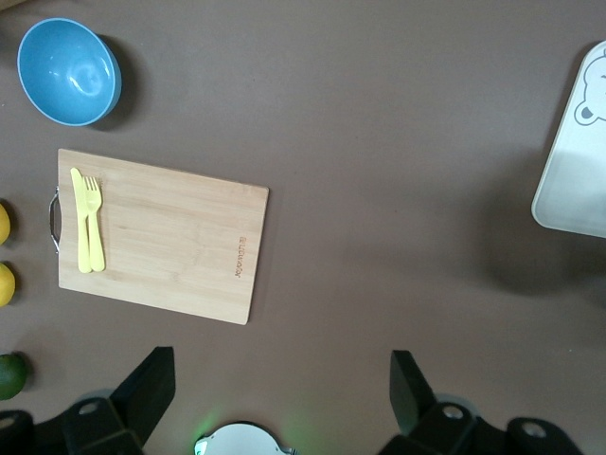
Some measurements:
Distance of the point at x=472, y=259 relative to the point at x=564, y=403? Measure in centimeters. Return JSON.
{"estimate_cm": 33.4}
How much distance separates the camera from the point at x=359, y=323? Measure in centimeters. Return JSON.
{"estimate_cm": 62.9}
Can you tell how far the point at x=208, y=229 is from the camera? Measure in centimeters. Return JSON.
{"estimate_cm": 58.2}
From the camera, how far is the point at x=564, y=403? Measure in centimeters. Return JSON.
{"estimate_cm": 65.3}
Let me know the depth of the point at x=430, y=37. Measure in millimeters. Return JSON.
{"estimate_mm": 507}
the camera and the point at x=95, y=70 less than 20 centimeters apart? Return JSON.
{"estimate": false}
